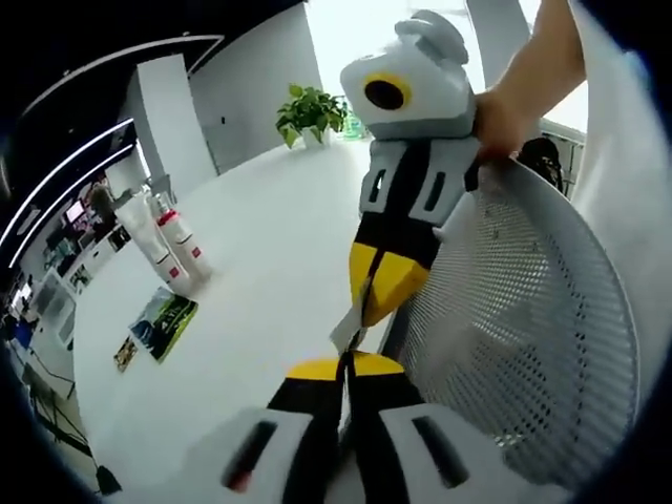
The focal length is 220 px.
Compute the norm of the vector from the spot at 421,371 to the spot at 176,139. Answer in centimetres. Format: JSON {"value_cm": 309.9}
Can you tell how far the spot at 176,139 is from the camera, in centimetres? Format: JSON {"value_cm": 191.1}
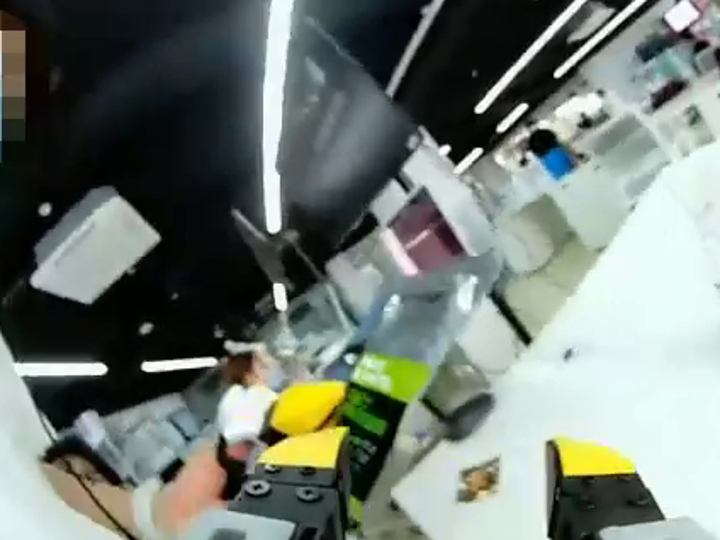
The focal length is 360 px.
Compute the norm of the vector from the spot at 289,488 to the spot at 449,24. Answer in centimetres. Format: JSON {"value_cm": 394.2}
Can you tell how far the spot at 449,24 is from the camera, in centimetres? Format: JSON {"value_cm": 296.8}
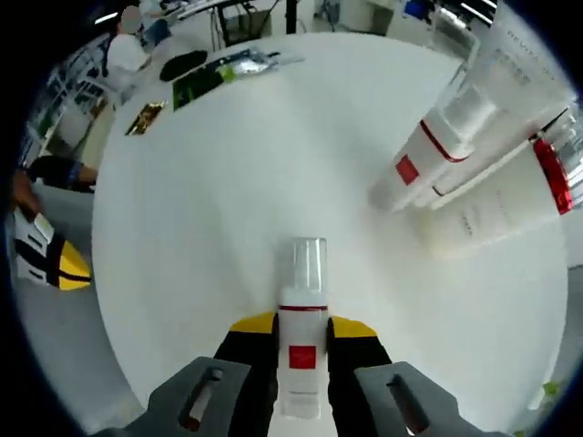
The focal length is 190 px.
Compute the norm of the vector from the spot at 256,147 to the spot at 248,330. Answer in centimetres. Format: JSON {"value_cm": 14.5}
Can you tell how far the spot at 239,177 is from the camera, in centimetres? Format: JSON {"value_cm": 15.0}
